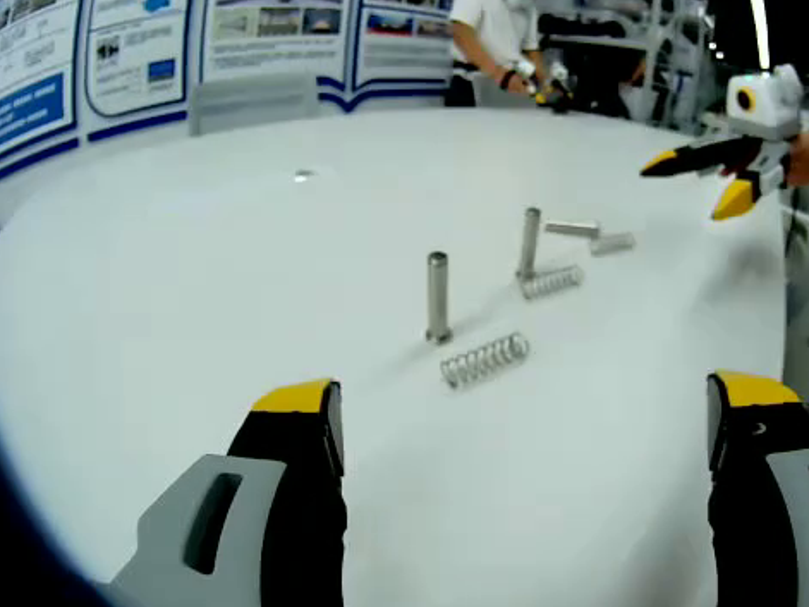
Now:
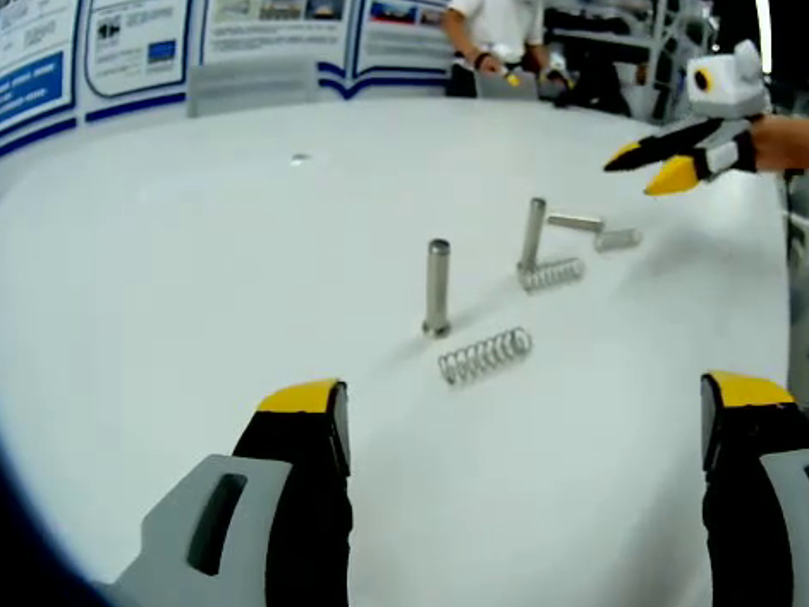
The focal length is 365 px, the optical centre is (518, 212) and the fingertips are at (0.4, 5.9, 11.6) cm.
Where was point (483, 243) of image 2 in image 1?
[481, 252]
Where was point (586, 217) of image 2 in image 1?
[582, 223]
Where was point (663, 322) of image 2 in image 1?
[660, 324]
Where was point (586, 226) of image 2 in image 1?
[582, 232]
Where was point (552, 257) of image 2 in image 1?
[549, 264]
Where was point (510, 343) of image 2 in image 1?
[509, 347]
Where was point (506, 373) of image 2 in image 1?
[506, 377]
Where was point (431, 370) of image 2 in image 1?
[434, 375]
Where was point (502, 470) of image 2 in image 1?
[501, 466]
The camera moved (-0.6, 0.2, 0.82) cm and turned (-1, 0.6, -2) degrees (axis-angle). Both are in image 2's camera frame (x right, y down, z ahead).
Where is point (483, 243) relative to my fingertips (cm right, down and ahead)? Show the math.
In image 1: (481, 252)
Lens distortion: small
With the camera's turn undone = (481, 252) rotated by (1, -0.6, 2) degrees = (476, 244)
Parallax in x = 476 - 483 = -7 px, too small to triangulate
Depth by eye ≈ 31.3 cm
Right of the camera = (x - centre x) * depth / focal length = (483 - 518) * 31.3 / 365 = -3.0 cm
Down from the camera = (y - centre y) * depth / focal length = (243 - 212) * 31.3 / 365 = 2.7 cm
Offset = (right, down, depth) - fingertips = (-3.0, 2.7, 31.3) - (0.4, 5.9, 11.6) = (-3.4, -3.2, 19.7) cm
If I closed now, would that point be between the fingertips? no
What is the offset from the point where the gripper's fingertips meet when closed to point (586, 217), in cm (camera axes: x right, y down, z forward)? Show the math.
In image 1: (582, 223)
Lens distortion: small
With the camera's turn undone = (582, 223) rotated by (1, -0.6, 2) degrees = (578, 219)
Parallax in x = 578 - 586 = -8 px, too small to triangulate
Depth by eye ≈ 37.1 cm
Right of the camera = (x - centre x) * depth / focal length = (586 - 518) * 37.1 / 365 = 6.9 cm
Down from the camera = (y - centre y) * depth / focal length = (217 - 212) * 37.1 / 365 = 0.5 cm
Offset = (right, down, depth) - fingertips = (6.9, 0.5, 37.1) - (0.4, 5.9, 11.6) = (6.5, -5.4, 25.5) cm
If I closed now, would that point be between the fingertips? no
